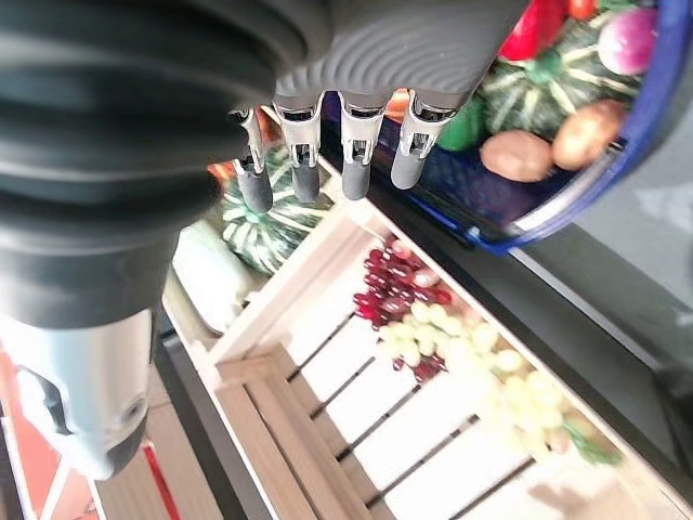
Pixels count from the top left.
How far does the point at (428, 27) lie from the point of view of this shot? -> 7.0 centimetres
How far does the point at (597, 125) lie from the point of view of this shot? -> 41.0 centimetres
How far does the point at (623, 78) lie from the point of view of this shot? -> 40.9 centimetres
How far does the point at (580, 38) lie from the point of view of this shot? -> 41.9 centimetres
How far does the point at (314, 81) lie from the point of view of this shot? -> 8.5 centimetres
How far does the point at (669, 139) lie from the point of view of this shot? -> 51.7 centimetres
